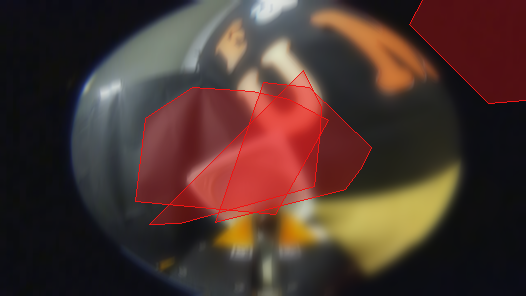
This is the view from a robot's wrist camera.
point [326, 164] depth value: 37.2 cm
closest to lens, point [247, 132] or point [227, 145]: Point [247, 132]
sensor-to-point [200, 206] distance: 65.5 cm
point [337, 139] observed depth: 31.3 cm
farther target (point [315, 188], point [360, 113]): Point [315, 188]
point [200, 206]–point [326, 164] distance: 72.4 cm
